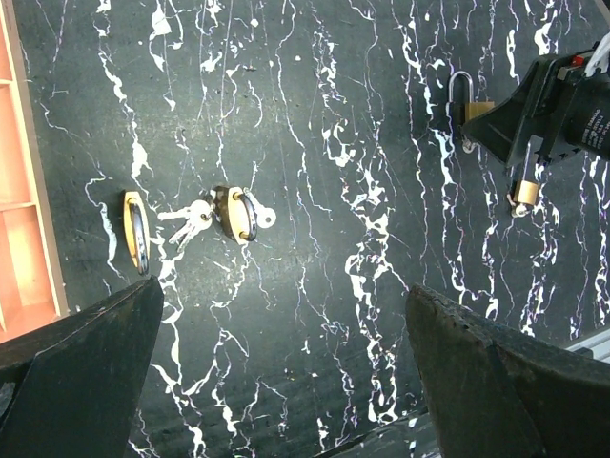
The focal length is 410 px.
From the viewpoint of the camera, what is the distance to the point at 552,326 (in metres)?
0.59

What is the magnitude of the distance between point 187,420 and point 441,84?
0.43 m

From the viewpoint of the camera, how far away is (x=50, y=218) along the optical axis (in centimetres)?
31.2

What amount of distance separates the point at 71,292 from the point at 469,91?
449mm

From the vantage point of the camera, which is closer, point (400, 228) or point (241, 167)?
point (241, 167)

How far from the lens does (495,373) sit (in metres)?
0.09

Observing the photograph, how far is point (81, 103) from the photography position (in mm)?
311

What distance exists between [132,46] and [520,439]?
13.90 inches

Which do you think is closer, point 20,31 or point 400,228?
point 20,31

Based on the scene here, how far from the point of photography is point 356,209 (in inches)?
16.87

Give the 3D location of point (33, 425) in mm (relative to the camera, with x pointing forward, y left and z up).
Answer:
(71, 49, -35)

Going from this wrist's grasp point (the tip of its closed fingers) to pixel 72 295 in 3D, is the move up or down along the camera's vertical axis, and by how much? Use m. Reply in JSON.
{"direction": "down", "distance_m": 0.035}

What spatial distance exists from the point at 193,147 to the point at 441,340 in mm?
291

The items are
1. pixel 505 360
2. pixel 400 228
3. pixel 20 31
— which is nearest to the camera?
pixel 505 360

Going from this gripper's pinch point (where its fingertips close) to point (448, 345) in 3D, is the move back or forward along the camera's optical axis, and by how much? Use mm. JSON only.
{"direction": "back", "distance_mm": 40}

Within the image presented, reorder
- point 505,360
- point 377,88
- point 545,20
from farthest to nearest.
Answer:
point 545,20 > point 377,88 > point 505,360

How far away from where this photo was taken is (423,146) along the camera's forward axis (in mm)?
452

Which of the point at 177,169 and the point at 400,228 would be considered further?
the point at 400,228

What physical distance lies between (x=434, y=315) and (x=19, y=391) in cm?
9.9

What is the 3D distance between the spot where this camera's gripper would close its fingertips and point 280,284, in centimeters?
25.8

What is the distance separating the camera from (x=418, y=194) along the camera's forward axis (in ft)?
1.50

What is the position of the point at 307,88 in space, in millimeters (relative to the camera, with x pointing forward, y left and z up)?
(387, -2, 131)

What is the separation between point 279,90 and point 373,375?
1.059ft

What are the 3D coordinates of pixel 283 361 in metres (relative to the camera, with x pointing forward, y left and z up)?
(0.419, 0.022, -0.135)

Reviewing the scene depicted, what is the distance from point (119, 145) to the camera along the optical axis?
1.072ft

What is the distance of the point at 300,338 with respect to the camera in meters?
0.42

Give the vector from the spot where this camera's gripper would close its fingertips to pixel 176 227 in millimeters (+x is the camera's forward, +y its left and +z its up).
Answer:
(205, 103, 20)
